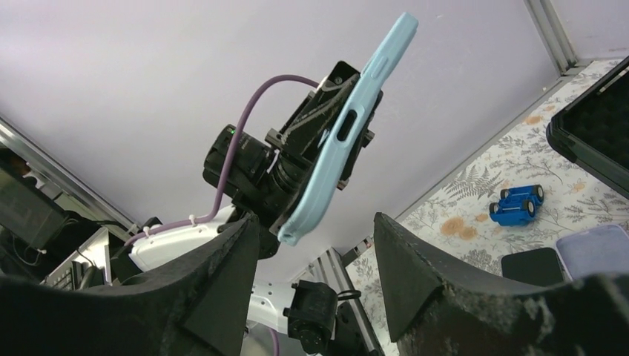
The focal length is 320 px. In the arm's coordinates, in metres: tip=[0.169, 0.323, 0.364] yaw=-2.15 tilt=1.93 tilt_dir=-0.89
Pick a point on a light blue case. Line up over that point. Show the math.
Light blue case: at (308, 213)
Where the gripper would land: below the image
Error right in the image ≈ 0.004 m
Error up in the image ≈ -0.009 m (measured in the arm's xy plane; from this camera angle, the point appears above the landing spot)
Image right, in the arm's axes = (cos(yaw), sin(yaw)) = (cos(-2.15), sin(-2.15)) = (-0.547, -0.837)
Image up, in the arm's axes = (-sin(yaw), cos(yaw)) = (0.837, -0.547)
Move = error right · image right + error up · image up = 0.004 · (-0.547, -0.837) + (-0.009) · (0.837, -0.547) = (-0.010, 0.002) m
Goal = tip + move = (0.169, 0.323) + (-0.010, 0.002) = (0.159, 0.325) m
Length of the move = √((-0.010)² + 0.002²) = 0.010 m
Lined up to begin with (within 0.02 m)? 0.010 < 0.02, so yes
